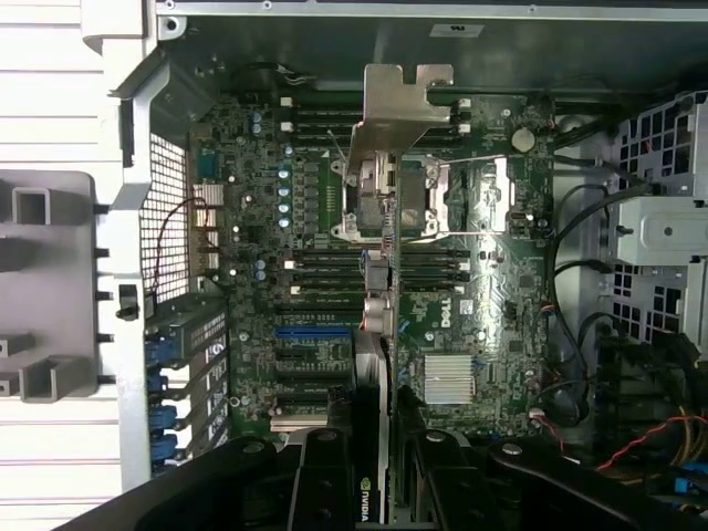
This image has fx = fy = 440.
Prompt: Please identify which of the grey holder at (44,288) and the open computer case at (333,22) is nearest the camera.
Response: open computer case

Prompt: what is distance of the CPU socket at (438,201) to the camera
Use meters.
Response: 0.369

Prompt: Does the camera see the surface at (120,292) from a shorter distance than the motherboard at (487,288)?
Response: Yep.

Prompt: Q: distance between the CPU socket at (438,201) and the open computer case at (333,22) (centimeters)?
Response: 17.7

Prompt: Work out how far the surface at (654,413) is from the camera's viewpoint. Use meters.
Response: 0.321

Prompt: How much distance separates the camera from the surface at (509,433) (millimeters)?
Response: 388

